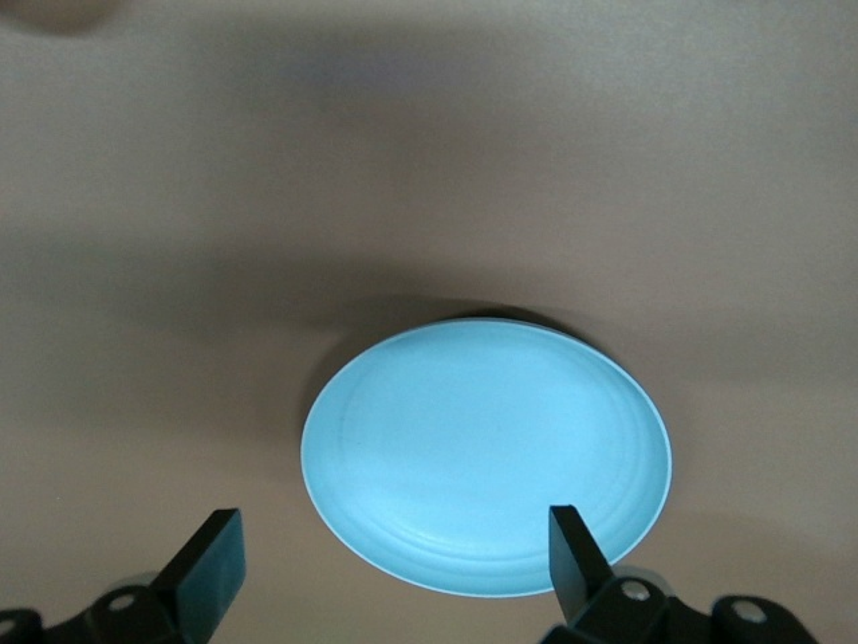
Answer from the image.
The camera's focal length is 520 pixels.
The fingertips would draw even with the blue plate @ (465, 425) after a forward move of one hundred twenty-eight millimetres.
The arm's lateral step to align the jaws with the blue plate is thirty-one millimetres right.
